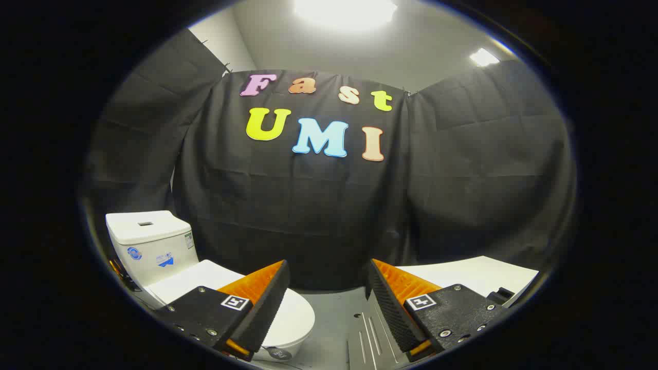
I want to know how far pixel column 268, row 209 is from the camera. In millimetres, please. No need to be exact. 1002 mm.
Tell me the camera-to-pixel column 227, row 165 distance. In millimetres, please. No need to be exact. 962 mm.
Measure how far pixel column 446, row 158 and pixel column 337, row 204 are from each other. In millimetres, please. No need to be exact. 814 mm.
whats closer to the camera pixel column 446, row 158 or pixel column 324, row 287 Pixel column 446, row 158.
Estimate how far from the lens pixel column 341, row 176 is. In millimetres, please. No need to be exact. 1119 mm.
